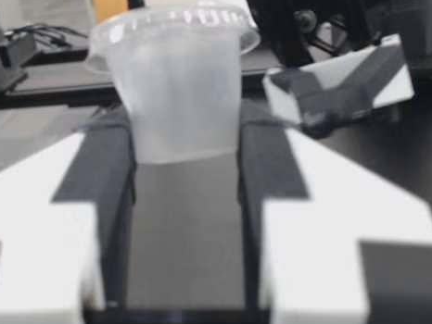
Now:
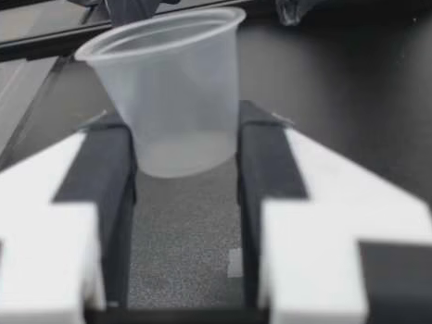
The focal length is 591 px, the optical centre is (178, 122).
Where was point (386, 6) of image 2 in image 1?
[423, 89]
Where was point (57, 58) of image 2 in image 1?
[96, 108]
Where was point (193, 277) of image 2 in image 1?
[211, 305]
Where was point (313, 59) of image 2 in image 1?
[349, 127]
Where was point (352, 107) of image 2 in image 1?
[385, 171]
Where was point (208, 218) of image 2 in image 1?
[231, 254]
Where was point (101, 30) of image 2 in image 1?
hidden
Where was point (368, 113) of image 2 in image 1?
[401, 177]
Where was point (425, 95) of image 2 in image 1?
out of view
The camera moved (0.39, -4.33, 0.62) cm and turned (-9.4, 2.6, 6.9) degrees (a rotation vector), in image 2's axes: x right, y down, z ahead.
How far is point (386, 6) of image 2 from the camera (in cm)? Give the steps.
In image 1: (423, 89)
Lens distortion: small
Corrected for the turn = (423, 89) rotated by (9.4, -2.6, -6.9) degrees = (387, -37)
Shift in y = -37 - 6 = -43 px
Pixels from centre = -37 - 122 = -159 px
Depth = (focal length · move down - pixels from centre · move ahead) / shift = (591 · (-4.33) - (-159) · 0.62) / (-43) = (-2559.03 - (-98.58)) / (-43) = -2460.45 / (-43) = 57.2 cm
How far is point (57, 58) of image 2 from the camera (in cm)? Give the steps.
In image 1: (96, 108)
Lens distortion: small
Corrected for the turn = (96, 108) rotated by (9.4, -2.6, -6.9) degrees = (60, 21)
Shift in y = 21 - 58 = -37 px
Pixels from centre = 21 - 122 = -101 px
Depth = (focal length · move down - pixels from centre · move ahead) / shift = (591 · (-4.33) - (-101) · 0.62) / (-37) = (-2559.03 - (-62.62)) / (-37) = -2496.41 / (-37) = 67.5 cm
